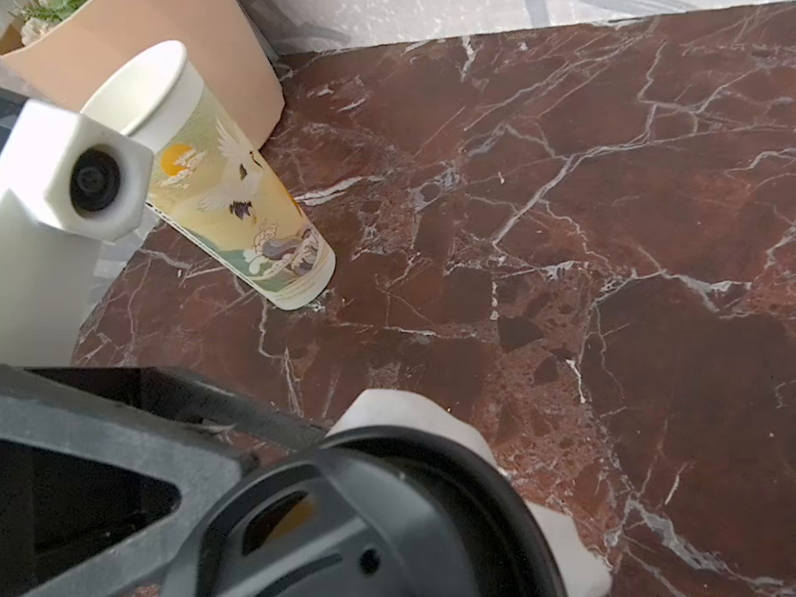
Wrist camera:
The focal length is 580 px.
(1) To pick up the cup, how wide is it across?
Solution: 6.9 cm.
